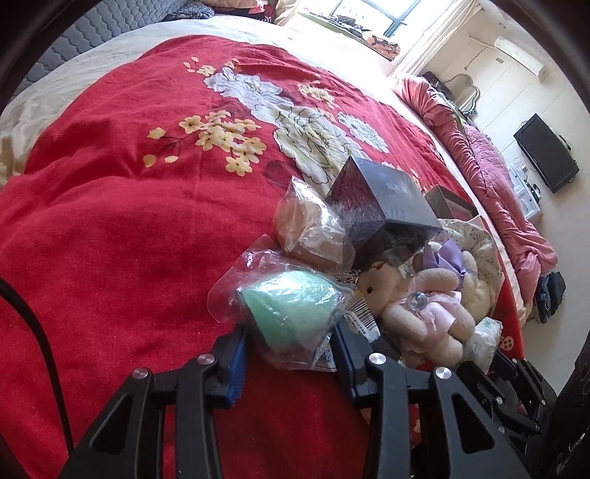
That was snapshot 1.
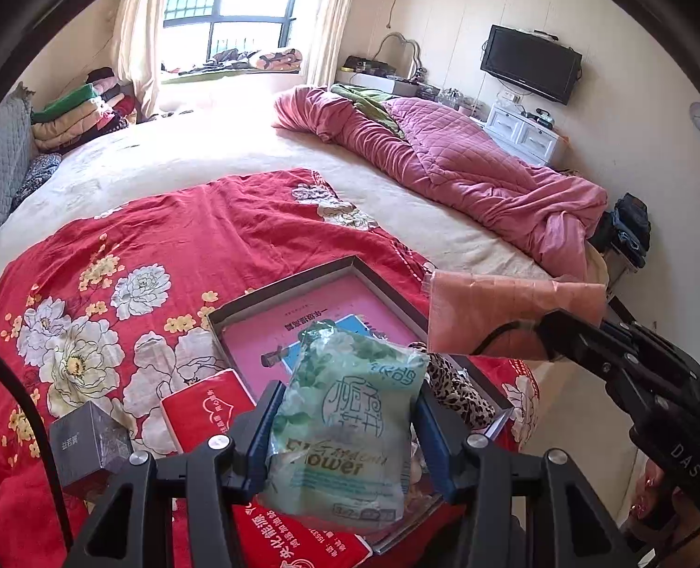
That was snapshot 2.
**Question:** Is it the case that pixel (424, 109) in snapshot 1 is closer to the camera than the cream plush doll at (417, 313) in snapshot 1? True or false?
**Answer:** false

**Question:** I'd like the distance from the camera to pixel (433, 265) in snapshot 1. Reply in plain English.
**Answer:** The z-distance from the camera to pixel (433, 265) in snapshot 1 is 15.9 cm.

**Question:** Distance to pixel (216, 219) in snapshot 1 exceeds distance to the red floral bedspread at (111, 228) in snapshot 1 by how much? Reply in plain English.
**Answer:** The range offset of pixel (216, 219) in snapshot 1 beyond the red floral bedspread at (111, 228) in snapshot 1 is 4.0 cm.

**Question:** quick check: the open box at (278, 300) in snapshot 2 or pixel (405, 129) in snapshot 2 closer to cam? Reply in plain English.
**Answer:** Weighing the open box at (278, 300) in snapshot 2 against pixel (405, 129) in snapshot 2 for camera distance, the nearer is the open box at (278, 300) in snapshot 2.

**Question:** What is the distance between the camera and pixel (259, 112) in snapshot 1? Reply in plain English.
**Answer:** Relative to the camera, pixel (259, 112) in snapshot 1 sits at a depth of 24.6 cm.

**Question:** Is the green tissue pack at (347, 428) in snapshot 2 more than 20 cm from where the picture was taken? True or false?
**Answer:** false

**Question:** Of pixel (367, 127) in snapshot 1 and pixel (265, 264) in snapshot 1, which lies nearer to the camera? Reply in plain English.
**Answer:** Of pixel (265, 264) in snapshot 1 and pixel (367, 127) in snapshot 1, the one nearer the lens is pixel (265, 264) in snapshot 1.

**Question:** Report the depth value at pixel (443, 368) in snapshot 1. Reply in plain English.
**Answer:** Pixel (443, 368) in snapshot 1 sits 6.5 cm from the camera.

